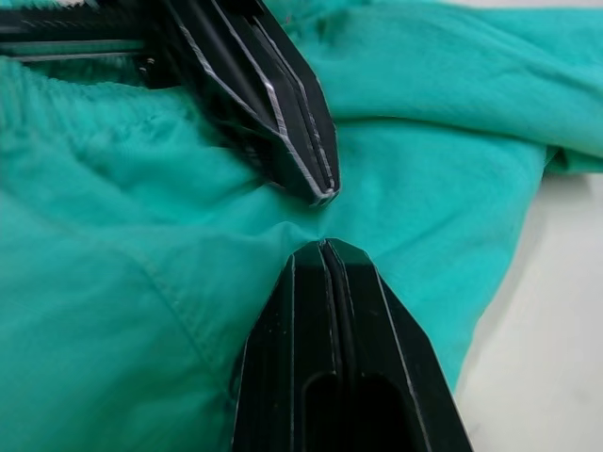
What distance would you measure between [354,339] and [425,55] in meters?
0.098

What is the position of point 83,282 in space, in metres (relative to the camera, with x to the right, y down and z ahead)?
(-0.041, 0.011, 0.069)

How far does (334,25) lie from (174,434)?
130mm

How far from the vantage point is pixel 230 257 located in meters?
0.084

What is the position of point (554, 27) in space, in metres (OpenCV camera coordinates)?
(0.096, -0.074, 0.138)

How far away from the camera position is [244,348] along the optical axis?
0.221 ft

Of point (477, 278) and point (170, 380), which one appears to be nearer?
point (170, 380)

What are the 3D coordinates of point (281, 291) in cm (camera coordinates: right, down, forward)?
(-0.4, 1.3, 7.1)

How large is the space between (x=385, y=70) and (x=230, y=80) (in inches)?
1.97

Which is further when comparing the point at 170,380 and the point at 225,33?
the point at 225,33

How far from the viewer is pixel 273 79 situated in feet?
0.319

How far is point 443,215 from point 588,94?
67mm

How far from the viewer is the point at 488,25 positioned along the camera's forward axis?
13.0 centimetres

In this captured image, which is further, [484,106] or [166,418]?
[484,106]

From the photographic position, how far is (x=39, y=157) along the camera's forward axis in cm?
8.8

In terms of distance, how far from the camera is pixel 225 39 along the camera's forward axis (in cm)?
9.9

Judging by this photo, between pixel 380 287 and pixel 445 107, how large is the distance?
0.224 ft

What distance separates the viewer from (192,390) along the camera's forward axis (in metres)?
0.071

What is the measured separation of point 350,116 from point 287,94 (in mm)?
25

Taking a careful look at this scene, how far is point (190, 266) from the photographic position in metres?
0.078

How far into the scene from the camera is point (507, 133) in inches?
4.56
